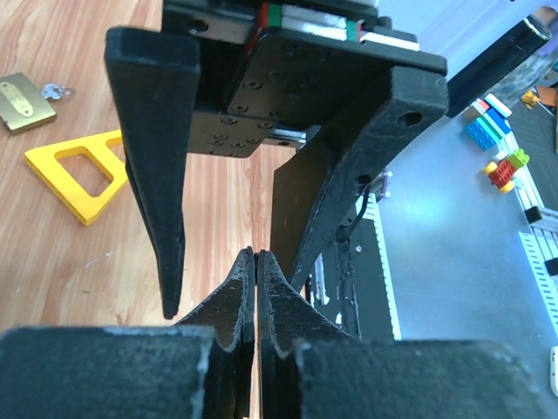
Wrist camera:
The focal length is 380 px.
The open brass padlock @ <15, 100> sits 39 cm from the camera.
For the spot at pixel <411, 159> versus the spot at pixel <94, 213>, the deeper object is the spot at pixel <411, 159>.
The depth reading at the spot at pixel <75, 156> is 40 cm.
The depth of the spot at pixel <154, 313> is 37 cm.
